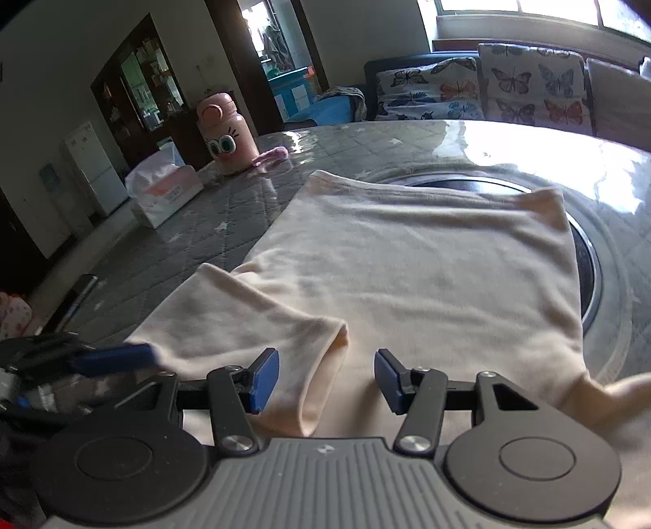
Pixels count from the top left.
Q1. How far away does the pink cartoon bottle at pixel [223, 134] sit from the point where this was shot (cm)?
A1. approx. 46.2cm

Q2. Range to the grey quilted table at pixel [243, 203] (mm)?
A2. approx. 406mm

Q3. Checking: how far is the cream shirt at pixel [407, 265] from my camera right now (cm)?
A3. approx. 22.9cm

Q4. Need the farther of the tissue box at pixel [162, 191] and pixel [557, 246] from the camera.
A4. the tissue box at pixel [162, 191]

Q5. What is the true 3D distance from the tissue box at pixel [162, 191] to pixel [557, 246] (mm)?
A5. approx. 545mm

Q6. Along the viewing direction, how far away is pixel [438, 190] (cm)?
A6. approx. 29.0cm

